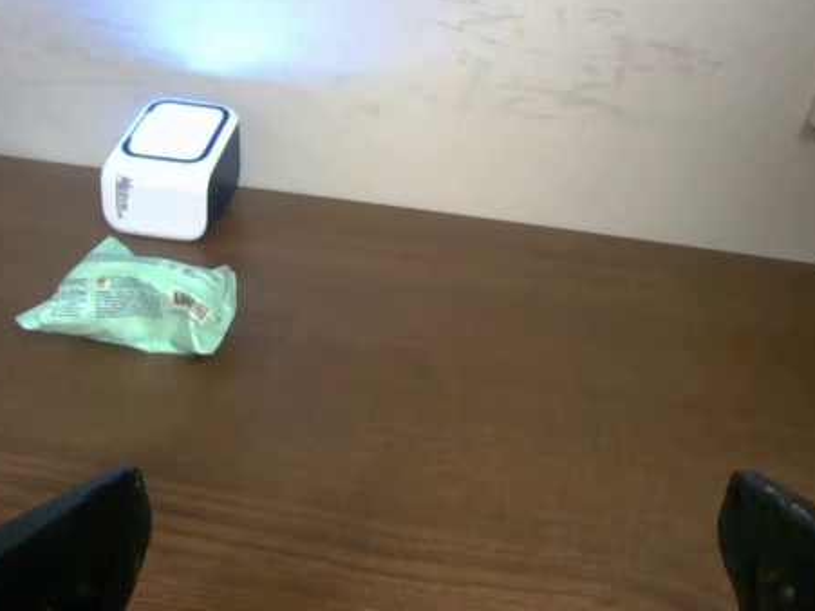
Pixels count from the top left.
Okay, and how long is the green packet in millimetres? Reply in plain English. About 107 millimetres, I think.
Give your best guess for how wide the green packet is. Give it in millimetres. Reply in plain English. Something like 55 millimetres.
